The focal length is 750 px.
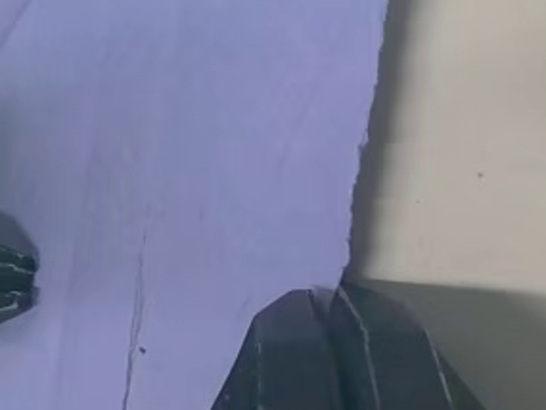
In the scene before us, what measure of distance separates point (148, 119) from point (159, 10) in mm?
19

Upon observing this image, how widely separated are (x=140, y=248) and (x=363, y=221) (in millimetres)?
43

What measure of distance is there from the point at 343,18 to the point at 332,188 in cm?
2.4

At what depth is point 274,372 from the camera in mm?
71

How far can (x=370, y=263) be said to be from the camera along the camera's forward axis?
0.097 metres

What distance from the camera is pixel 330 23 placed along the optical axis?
10.7 cm

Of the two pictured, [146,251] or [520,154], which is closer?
[520,154]

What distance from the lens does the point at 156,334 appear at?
120mm

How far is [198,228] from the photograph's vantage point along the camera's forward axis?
0.118m

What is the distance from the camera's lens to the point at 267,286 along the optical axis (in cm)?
10.5

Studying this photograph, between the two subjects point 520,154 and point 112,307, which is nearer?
point 520,154

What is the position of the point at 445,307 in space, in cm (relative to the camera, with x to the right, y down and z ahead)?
(2.1, 1.3, 9.2)

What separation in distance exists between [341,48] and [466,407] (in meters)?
0.055

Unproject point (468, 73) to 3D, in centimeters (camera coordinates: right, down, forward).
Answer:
(2.4, -1.6, 9.3)

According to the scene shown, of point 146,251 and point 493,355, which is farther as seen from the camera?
point 146,251

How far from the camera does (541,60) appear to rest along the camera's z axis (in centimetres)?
8.9

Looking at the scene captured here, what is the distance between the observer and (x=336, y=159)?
10.2 centimetres

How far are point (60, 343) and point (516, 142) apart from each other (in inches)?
3.37

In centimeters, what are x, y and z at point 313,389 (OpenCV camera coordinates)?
(0.4, 1.7, 6.8)

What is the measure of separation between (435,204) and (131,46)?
6.4 cm

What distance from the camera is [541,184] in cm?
8.7
